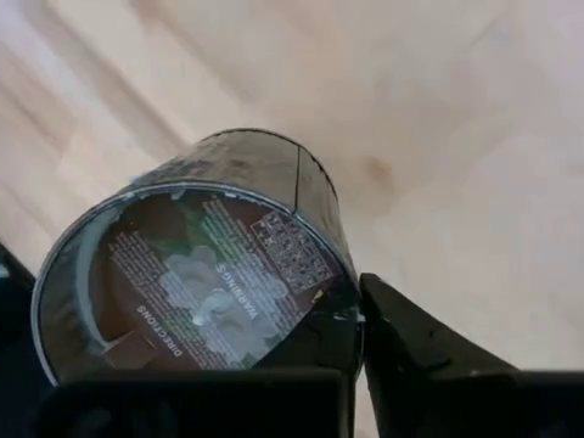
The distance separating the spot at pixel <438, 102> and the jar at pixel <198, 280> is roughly fifteen centimetres.
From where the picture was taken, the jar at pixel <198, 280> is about thirteen centimetres away.
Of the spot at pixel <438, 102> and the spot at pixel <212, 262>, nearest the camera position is the spot at pixel <212, 262>.
